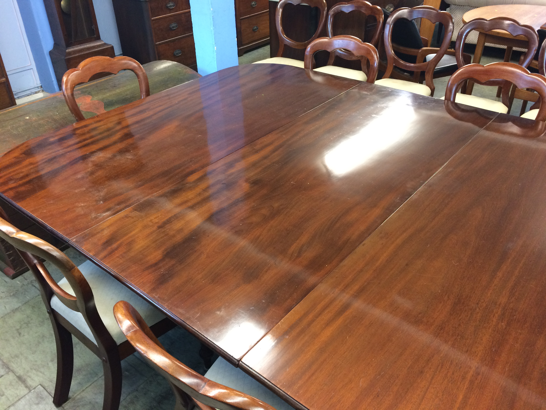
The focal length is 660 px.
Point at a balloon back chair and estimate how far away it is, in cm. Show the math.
Location: (96, 69)
Edge pixels: (62, 87), (141, 65)
Size in the image = sqrt((141 - 62)^2 + (87 - 65)^2) = 82 px
Actual size: about 36.6 cm
Distance = focal length * actual size / size in the image = 660 * 36.6 / 82 = 294.6 cm
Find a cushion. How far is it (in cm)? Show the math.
Location: (105, 302)
Edge pixels: (54, 294), (164, 317)
Size in the image = sqrt((164 - 54)^2 + (317 - 294)^2) = 112 px
Actual size: about 39.3 cm
Distance = focal length * actual size / size in the image = 660 * 39.3 / 112 = 231.6 cm
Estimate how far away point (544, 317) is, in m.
1.862
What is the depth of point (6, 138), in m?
3.108
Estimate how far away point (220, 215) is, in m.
2.207
